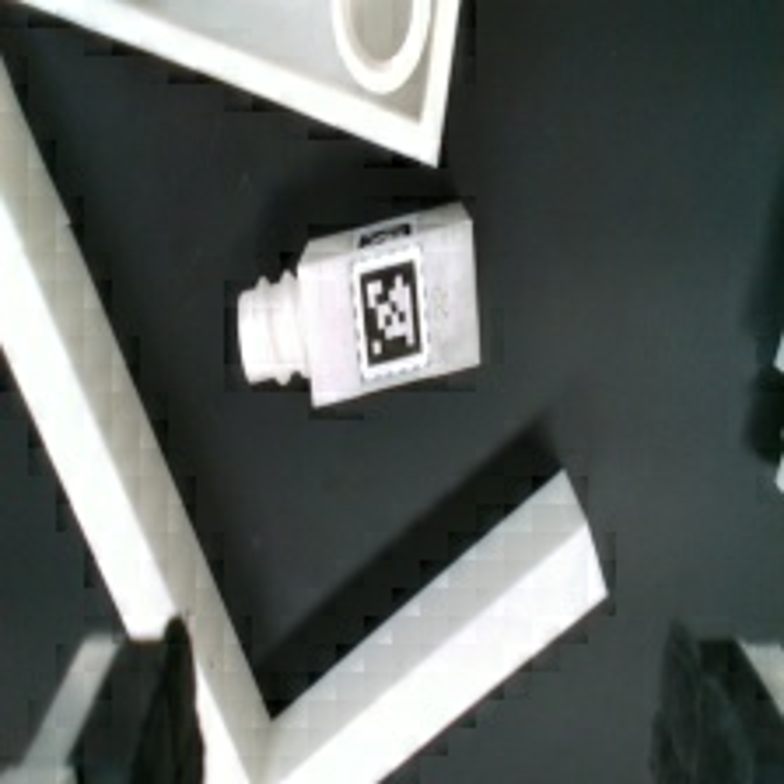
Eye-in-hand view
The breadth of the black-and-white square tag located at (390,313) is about 2.4 cm.
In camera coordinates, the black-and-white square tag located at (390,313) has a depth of 19.8 cm.
